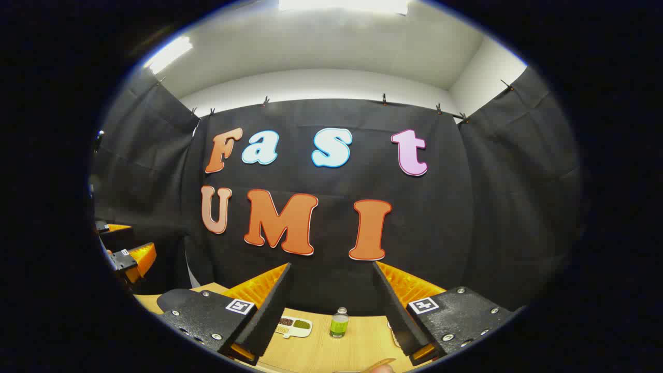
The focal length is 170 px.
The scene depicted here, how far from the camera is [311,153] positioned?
2.505 ft

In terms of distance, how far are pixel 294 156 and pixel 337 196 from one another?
29.8cm

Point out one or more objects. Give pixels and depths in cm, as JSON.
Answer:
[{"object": "pale cap", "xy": [342, 311], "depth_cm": 41.0}]

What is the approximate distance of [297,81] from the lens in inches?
52.91

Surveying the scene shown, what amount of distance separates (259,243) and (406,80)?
230.1 cm

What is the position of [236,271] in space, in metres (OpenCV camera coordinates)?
(-0.512, 0.491, 0.667)

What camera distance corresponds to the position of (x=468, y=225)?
60.5cm

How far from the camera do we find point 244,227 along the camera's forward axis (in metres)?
0.711

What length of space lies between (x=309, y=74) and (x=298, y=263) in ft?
6.307

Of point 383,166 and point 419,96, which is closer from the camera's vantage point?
point 383,166

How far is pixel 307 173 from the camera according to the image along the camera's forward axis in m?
0.743

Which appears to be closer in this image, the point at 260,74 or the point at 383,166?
the point at 383,166

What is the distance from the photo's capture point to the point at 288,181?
29.08 inches

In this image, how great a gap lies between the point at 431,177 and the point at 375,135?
36.5cm

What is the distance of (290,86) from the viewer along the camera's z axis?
1.325 meters

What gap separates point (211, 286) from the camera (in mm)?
617

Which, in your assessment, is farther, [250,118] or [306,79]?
[306,79]

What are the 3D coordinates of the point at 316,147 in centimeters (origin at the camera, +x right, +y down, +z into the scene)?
(-8.0, -22.9, 77.1)
